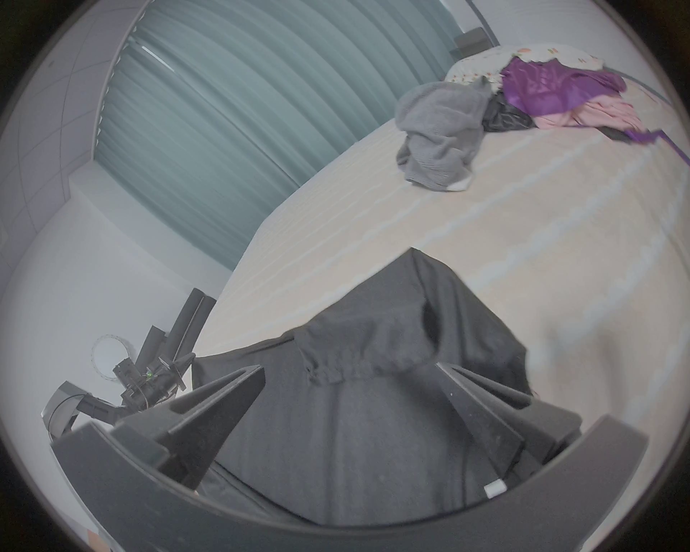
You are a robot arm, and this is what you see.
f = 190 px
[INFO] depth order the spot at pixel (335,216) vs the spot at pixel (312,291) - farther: the spot at pixel (335,216)
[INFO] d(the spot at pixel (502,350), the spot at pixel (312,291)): 262 mm
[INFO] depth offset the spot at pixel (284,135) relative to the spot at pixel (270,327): 787 mm
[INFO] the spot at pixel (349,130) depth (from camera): 1083 mm
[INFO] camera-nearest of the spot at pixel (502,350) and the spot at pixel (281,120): the spot at pixel (502,350)
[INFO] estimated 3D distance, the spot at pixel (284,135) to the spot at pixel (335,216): 1188 mm
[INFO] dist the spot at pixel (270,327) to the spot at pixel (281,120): 1413 mm
